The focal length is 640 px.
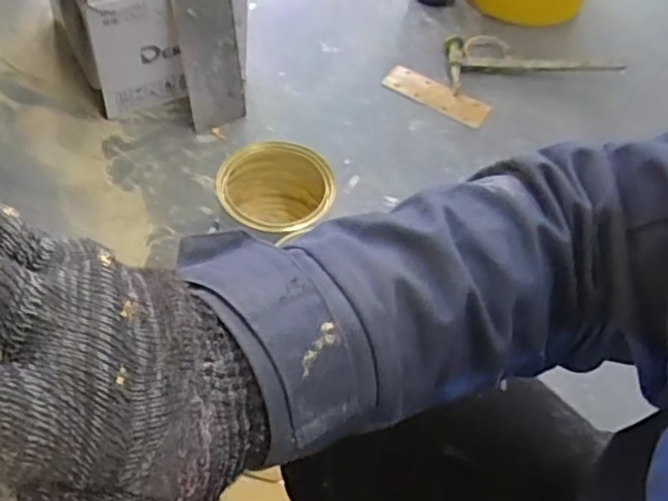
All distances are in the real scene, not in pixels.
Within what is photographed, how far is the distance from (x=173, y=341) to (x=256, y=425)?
4.6 centimetres

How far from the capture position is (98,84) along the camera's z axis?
105.7 centimetres

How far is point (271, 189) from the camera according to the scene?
100.4cm

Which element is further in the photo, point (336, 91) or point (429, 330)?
point (336, 91)

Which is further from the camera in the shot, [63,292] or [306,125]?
[306,125]

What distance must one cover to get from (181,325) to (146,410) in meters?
0.032

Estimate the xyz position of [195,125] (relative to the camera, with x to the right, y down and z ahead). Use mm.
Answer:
(-243, -217, 1093)

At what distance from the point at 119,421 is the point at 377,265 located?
0.436 feet

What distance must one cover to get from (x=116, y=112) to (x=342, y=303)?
0.956 metres

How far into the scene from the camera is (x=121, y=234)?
3.177 feet

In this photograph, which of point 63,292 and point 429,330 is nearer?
point 63,292

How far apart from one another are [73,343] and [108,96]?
3.270 feet

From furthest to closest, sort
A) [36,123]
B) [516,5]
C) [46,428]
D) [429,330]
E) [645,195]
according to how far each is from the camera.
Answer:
[516,5] → [36,123] → [645,195] → [429,330] → [46,428]

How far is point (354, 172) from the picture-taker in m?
1.081

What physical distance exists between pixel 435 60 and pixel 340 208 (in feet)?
1.478

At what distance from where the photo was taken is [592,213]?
11.91 inches

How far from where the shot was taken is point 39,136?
1.061 meters

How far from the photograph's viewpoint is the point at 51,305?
170 mm

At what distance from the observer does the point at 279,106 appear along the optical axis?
44.55 inches

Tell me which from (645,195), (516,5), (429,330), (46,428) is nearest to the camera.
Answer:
(46,428)

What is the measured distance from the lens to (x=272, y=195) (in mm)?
1006

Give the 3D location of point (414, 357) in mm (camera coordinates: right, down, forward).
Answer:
(31, 43, 266)

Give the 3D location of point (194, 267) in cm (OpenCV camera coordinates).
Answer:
(-5.9, 0.7, 26.2)
